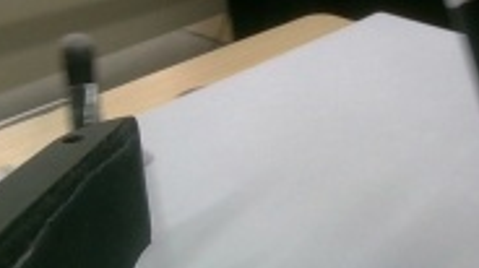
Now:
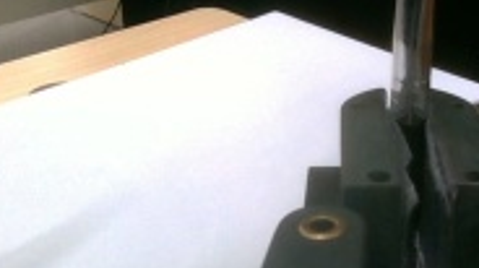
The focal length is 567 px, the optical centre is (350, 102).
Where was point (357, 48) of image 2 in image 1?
[463, 39]
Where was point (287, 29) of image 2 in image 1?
[395, 27]
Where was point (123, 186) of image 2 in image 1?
[269, 166]
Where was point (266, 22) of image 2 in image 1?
[373, 21]
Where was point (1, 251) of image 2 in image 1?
[181, 219]
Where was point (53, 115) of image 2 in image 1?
[203, 112]
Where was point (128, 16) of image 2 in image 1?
[239, 30]
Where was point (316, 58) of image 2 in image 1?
[423, 50]
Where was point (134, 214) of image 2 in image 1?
[282, 189]
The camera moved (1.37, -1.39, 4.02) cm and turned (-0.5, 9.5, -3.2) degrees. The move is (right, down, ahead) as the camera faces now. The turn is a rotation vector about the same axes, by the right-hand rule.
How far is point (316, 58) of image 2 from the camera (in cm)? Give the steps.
Same point in image 1: (423, 50)
Lens distortion: small
Corrected for the turn = (423, 50) rotated by (0.5, -9.5, 3.2) degrees = (332, 47)
Parallax in x = 332 − 316 = 16 px
Pixels from centre = 332 − 350 = -18 px
Depth = (focal length × move right − pixels from centre × move ahead) ÷ parallax = (567 × 1.37 − (-18) × 4.02) ÷ 16 = (776.79 − (-72.36)) ÷ 16 = 849.15 ÷ 16 = 53.1 cm
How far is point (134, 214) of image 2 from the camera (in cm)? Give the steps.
Same point in image 1: (282, 189)
Lens distortion: small
Corrected for the turn = (282, 189) rotated by (0.5, -9.5, 3.2) degrees = (179, 180)
Parallax in x = 179 − 134 = 45 px
Pixels from centre = 179 − 350 = -171 px
Depth = (focal length × move right − pixels from centre × move ahead) ÷ parallax = (567 × 1.37 − (-171) × 4.02) ÷ 45 = (776.79 − (-687.42)) ÷ 45 = 1464.21 ÷ 45 = 32.5 cm
